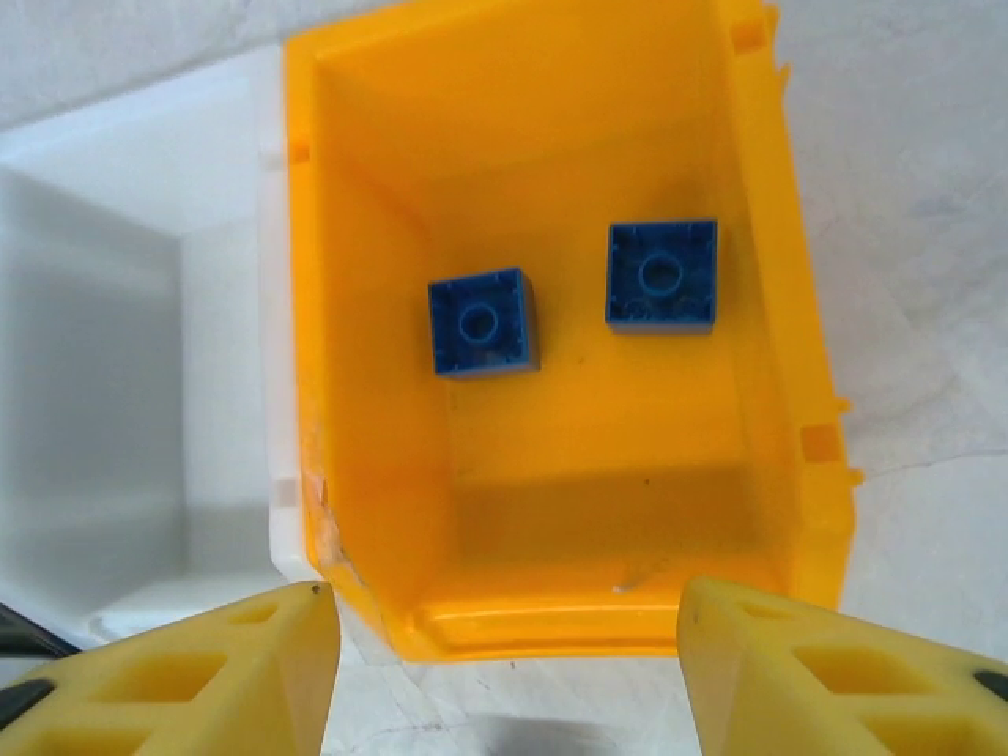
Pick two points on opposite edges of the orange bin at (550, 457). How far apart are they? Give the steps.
Actual size ≈ 13.1 cm
Edge pixels: (265, 338), (819, 319)
Apparent size = √((819 - 265)² + (338 - 319)²) = 554 px
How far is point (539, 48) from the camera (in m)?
0.169
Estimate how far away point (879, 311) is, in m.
0.189
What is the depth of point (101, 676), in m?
0.064
